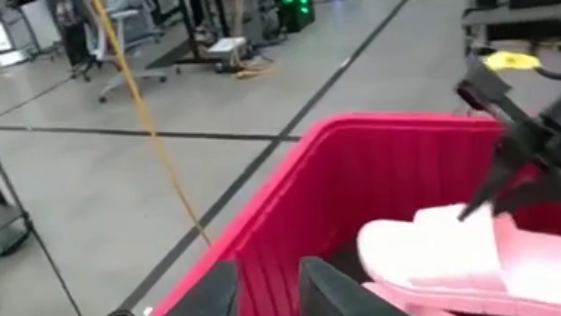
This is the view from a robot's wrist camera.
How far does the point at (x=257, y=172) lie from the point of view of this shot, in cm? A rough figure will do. About 274 centimeters.
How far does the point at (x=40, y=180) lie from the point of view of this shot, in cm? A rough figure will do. About 315 centimeters.
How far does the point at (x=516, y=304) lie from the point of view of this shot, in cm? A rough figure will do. About 41 centimeters.
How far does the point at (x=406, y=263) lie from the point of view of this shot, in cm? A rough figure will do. About 45 centimeters.
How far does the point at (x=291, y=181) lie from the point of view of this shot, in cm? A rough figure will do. About 55 centimeters.
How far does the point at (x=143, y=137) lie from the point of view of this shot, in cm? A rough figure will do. About 346 centimeters.
